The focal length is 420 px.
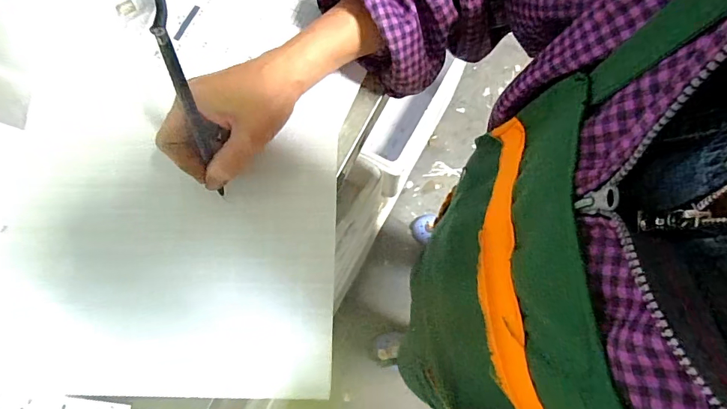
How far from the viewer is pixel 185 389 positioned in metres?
0.329

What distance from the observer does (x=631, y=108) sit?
207mm

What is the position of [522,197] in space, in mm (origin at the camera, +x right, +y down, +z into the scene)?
(100, -4, 265)

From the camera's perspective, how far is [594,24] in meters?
0.234

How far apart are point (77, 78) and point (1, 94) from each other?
0.237 ft

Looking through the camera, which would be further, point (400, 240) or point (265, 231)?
point (400, 240)

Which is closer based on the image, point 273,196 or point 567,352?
point 567,352

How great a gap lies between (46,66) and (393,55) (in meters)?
0.336

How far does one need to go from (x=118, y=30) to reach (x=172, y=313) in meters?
0.276

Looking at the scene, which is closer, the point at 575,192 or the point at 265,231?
the point at 575,192

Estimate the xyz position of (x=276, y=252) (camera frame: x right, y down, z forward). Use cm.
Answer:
(-7.3, 4.1, 35.6)

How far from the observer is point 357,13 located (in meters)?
0.338

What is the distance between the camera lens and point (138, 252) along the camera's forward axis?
36.4 centimetres

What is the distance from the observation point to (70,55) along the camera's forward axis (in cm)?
40.5

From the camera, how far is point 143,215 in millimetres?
369

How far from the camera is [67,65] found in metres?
0.404

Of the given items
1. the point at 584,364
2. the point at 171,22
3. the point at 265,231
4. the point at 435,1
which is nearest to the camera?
the point at 584,364

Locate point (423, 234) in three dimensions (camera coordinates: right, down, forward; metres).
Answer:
(0.184, 0.093, 1.290)

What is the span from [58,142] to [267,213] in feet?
0.673

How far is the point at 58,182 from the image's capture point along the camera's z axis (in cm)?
37.4

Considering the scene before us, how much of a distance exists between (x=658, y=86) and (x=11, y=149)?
0.495 m

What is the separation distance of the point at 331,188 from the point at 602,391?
0.791 ft

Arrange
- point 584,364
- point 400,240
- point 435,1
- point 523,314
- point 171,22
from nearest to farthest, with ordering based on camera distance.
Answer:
point 584,364
point 523,314
point 435,1
point 171,22
point 400,240
